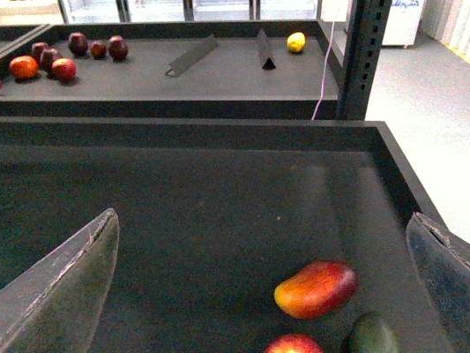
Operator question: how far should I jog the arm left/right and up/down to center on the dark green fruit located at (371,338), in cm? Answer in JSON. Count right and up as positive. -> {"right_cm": 15.5, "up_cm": -33.5}
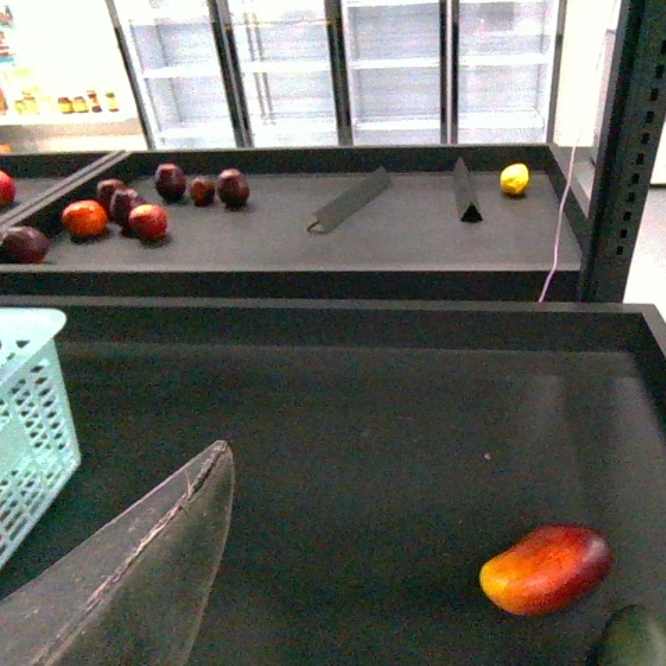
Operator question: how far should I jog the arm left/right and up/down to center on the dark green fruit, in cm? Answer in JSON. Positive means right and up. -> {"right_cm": 15.8, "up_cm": -33.3}
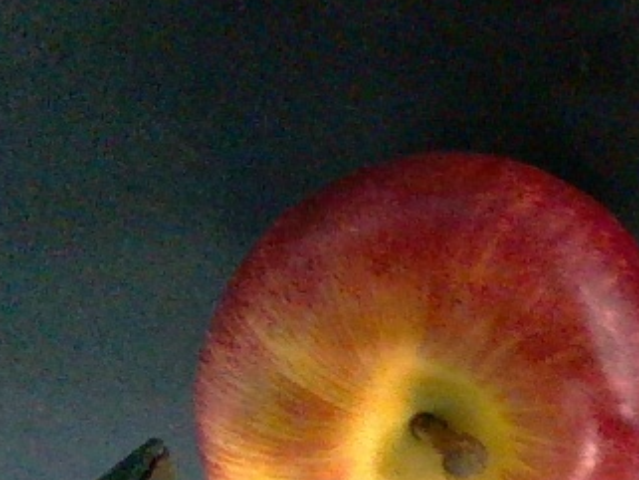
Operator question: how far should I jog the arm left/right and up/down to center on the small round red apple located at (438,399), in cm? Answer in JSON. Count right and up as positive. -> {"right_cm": -0.7, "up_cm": 0.3}
